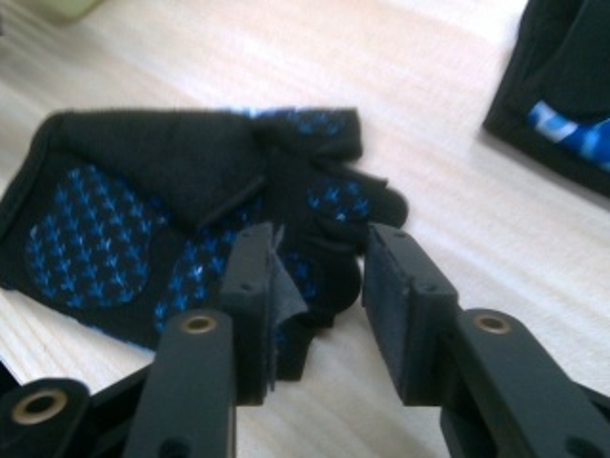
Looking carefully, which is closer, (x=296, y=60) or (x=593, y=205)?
(x=593, y=205)

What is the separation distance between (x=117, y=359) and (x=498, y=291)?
0.114m

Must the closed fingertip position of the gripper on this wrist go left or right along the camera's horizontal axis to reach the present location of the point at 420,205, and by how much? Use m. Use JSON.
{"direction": "right", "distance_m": 0.034}

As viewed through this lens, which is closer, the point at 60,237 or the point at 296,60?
the point at 60,237

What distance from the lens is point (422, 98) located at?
0.151m

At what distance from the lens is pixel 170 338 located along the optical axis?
0.210 ft

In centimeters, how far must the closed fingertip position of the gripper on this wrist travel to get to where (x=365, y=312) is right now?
2.4

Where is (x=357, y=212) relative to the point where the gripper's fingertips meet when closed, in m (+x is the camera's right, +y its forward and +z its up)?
(0.013, 0.008, 0.011)

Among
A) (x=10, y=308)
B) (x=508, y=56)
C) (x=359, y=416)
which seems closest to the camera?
(x=359, y=416)

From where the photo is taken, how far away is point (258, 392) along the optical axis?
0.074m

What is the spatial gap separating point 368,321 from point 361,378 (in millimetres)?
17

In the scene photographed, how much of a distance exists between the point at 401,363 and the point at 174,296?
0.069 metres

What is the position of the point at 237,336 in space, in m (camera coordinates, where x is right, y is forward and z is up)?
(-0.012, 0.072, -0.019)

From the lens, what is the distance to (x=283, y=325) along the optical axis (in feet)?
0.329

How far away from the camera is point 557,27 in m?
0.138

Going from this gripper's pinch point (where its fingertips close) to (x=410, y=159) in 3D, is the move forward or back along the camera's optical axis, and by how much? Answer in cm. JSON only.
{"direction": "forward", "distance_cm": 2.8}

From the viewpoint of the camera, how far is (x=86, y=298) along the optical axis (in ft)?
0.392

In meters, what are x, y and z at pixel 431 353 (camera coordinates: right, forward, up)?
(0.022, 0.074, -0.022)

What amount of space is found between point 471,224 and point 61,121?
0.474 ft

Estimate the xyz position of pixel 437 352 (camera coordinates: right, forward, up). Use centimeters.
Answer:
(2.3, 7.4, -2.1)

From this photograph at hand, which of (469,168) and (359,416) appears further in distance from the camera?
(469,168)

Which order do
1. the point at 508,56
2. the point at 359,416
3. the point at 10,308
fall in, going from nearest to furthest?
the point at 359,416
the point at 10,308
the point at 508,56

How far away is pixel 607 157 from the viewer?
12.1 cm

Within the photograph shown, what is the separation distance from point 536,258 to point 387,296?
0.064 m

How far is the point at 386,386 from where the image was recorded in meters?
0.113

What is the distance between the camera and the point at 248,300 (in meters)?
0.071

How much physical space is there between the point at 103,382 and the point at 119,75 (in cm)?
12.5
